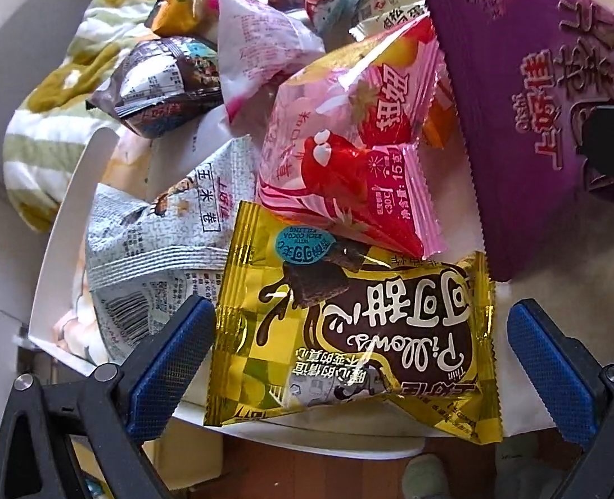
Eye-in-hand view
Next: the purple bag near (527, 93) or the grey printed bag near (156, 252), which is closer to the camera? the purple bag
What depth does the camera see pixel (157, 427) at? around 0.076 metres
Compare pixel (451, 384) with pixel (90, 78): which one is closer to the camera? pixel (451, 384)
Give the depth of the yellow chocolate-pillow bag near (358, 336) relative to the camera. around 0.107 metres
Checking: how far is pixel (230, 45) from my camera right now? around 0.178 metres
Which of these two is further from the camera: pixel (596, 244), pixel (233, 465)? pixel (233, 465)
From this vantage point, how far off is pixel (432, 319)? around 0.104 metres
